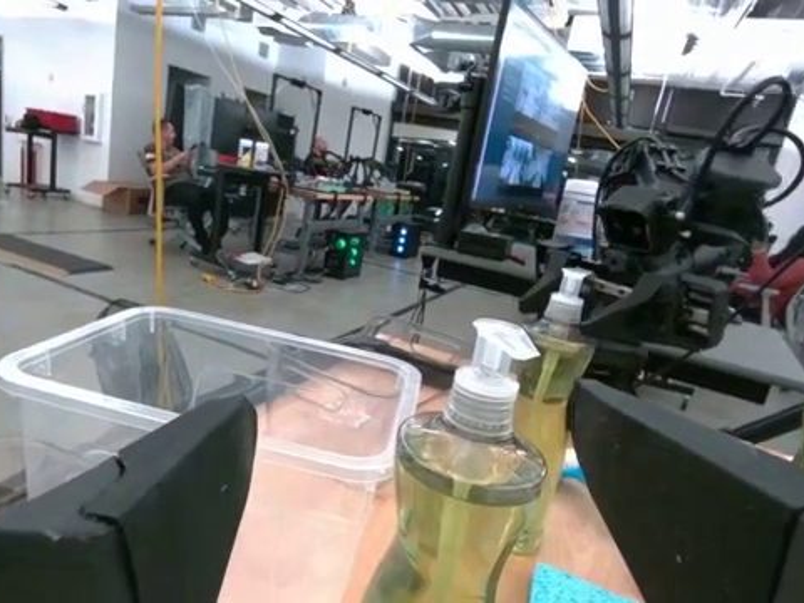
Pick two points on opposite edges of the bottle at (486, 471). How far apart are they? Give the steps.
Physical size ~ 5.7 cm
Endpoints: (395, 453), (540, 483)
Size in the image = sqrt((540 - 395)**2 + (483 - 453)**2) = 148 px
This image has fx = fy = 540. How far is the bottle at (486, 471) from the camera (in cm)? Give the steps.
Distance from the camera = focal length * physical size / size in the image = 540 * 5.7 / 148 = 20.8 cm
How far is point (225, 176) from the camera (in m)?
4.599
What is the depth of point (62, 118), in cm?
617.0
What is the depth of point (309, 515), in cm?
31.7
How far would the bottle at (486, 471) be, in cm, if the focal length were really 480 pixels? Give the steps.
Distance from the camera = focal length * physical size / size in the image = 480 * 5.7 / 148 = 18.5 cm
